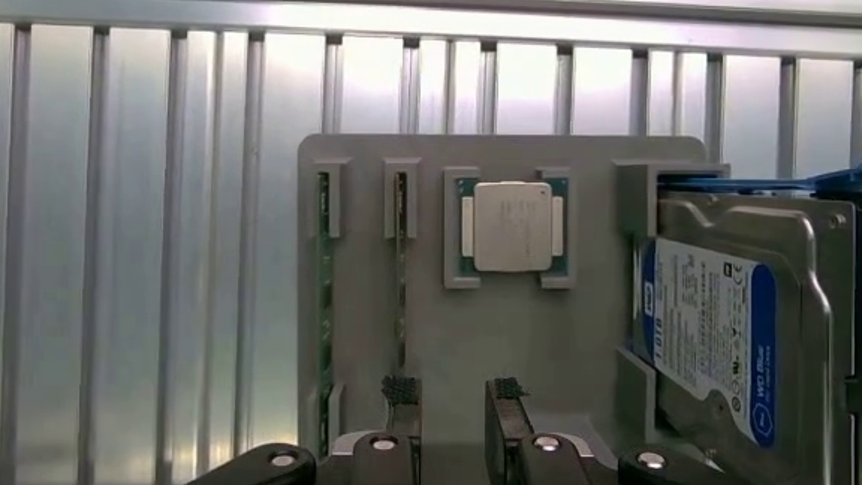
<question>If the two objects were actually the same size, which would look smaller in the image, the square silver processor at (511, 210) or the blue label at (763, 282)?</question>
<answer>the square silver processor</answer>
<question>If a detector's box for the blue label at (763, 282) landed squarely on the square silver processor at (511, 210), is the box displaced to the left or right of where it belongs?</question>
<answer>left</answer>
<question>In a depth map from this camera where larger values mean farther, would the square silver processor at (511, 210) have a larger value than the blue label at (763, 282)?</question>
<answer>yes</answer>
